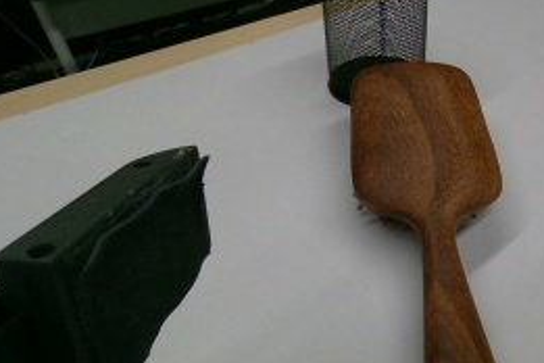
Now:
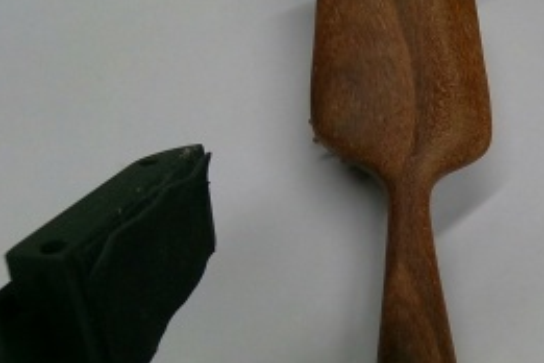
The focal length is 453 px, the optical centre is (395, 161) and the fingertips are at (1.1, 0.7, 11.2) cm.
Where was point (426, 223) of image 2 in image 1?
[453, 250]
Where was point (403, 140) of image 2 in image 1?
[426, 190]
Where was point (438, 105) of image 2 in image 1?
[452, 162]
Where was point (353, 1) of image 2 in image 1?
[378, 101]
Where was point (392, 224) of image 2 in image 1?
[425, 254]
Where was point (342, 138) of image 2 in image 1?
[378, 196]
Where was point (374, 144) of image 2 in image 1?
[403, 196]
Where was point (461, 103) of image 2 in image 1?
[471, 159]
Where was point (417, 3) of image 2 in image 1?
[427, 95]
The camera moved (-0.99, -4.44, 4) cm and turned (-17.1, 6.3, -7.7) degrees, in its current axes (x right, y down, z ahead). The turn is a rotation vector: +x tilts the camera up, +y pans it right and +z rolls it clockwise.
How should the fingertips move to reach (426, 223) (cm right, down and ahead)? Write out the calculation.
In image 1: (453, 250)
Lens distortion: small
Corrected for the turn = (453, 250) rotated by (17.1, -6.3, 7.7) degrees = (399, 117)
Disparity in y = 117 - 223 = -106 px
Pixels from centre = 117 - 161 = -44 px
Depth = (focal length * move down - pixels from centre * move ahead) / disparity = (453 * (-4.44) - (-44) * 4) / (-106) = (-2011.32 - (-176)) / (-106) = -1835.32 / (-106) = 17.3 cm
Right of the camera = (x - centre x) * depth / focal length = (426 - 395) * 17.3 / 453 = 1.2 cm
Down from the camera = (y - centre y) * depth / focal length = (223 - 161) * 17.3 / 453 = 2.4 cm
Offset = (right, down, depth) - fingertips = (1.2, 2.4, 17.3) - (1.1, 0.7, 11.2) = (0.1, 1.7, 6.1) cm
Between the fingers? no
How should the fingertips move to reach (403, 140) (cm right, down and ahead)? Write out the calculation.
In image 1: (426, 190)
Lens distortion: small
Corrected for the turn = (426, 190) rotated by (17.1, -6.3, 7.7) degrees = (381, 54)
Disparity in y = 54 - 140 = -86 px
Pixels from centre = 54 - 161 = -107 px
Depth = (focal length * move down - pixels from centre * move ahead) / disparity = (453 * (-4.44) - (-107) * 4) / (-86) = (-2011.32 - (-428)) / (-86) = -1583.32 / (-86) = 18.4 cm
Right of the camera = (x - centre x) * depth / focal length = (403 - 395) * 18.4 / 453 = 0.3 cm
Down from the camera = (y - centre y) * depth / focal length = (140 - 161) * 18.4 / 453 = -0.9 cm
Offset = (right, down, depth) - fingertips = (0.3, -0.9, 18.4) - (1.1, 0.7, 11.2) = (-0.8, -1.6, 7.2) cm
Between the fingers? no
